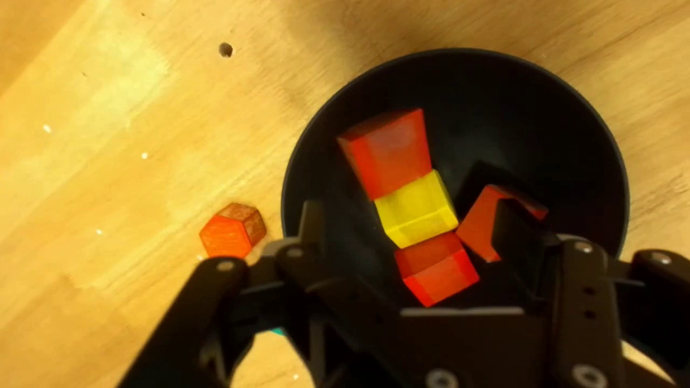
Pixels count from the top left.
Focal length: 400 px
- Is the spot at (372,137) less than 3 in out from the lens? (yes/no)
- no
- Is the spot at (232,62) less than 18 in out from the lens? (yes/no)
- yes
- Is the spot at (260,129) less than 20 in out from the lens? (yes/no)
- yes
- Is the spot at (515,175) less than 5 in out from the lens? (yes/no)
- no
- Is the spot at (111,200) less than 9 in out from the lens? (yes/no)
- no
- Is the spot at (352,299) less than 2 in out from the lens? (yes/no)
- no
